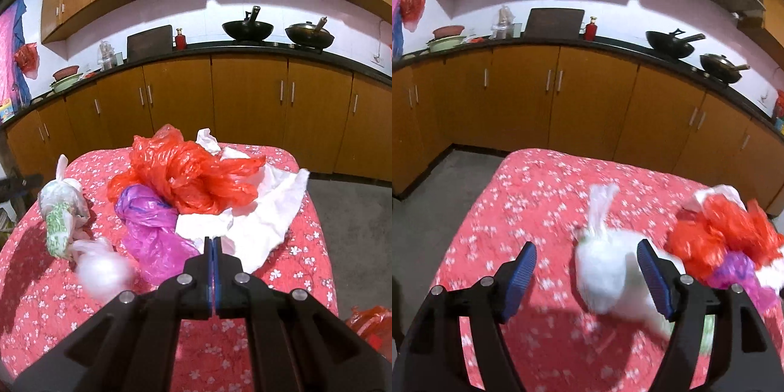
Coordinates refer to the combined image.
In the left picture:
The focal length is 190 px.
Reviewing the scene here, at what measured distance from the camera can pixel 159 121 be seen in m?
1.02

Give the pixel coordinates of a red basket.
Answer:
(385, 337)

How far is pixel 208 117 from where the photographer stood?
3.102 ft

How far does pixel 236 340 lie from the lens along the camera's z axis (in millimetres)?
116

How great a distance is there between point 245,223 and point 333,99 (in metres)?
0.99

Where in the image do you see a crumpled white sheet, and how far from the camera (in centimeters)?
(269, 217), 15.2 centimeters

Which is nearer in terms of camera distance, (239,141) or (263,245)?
(263,245)

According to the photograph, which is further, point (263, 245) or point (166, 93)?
point (166, 93)

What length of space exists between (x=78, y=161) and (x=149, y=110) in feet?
2.31

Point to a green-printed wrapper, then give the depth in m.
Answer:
(57, 232), 0.158 m

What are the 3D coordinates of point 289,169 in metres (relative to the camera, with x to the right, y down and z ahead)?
(0.161, -0.046, 0.288)

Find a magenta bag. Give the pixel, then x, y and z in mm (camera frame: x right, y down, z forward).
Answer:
(155, 237), at (-37, 38, 162)

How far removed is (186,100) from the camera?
904 millimetres

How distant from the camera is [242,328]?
0.408 ft

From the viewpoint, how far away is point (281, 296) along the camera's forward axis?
0.218ft

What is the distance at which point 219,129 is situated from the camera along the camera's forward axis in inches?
38.38

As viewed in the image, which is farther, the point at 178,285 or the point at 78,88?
the point at 78,88

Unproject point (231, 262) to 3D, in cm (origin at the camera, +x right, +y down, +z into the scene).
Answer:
(1.8, 3.5, 9.2)

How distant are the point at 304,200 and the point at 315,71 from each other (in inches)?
33.16

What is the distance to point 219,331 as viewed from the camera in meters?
0.12

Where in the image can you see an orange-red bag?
[189,178]

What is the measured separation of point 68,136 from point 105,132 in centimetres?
37.8

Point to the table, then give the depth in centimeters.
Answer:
(309, 256), 16.6 centimeters
